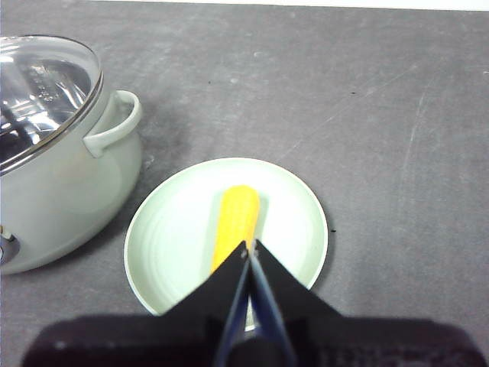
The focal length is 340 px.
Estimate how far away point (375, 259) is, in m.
0.340
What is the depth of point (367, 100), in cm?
50.0
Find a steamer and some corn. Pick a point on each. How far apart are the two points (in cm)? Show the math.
Steamer: pixel (69, 184), depth ~ 30.4 cm
Corn: pixel (235, 218), depth ~ 33.5 cm
Gap across the image ~ 14.8 cm
Depth gap = 33.5 - 30.4 = 3.1 cm
Total distance = sqrt(gap across the image**2 + depth gap**2) = sqrt(14.8**2 + 3.1**2) = 15.1 cm
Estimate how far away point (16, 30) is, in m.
0.747
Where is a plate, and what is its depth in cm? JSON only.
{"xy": [169, 238], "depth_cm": 36.8}
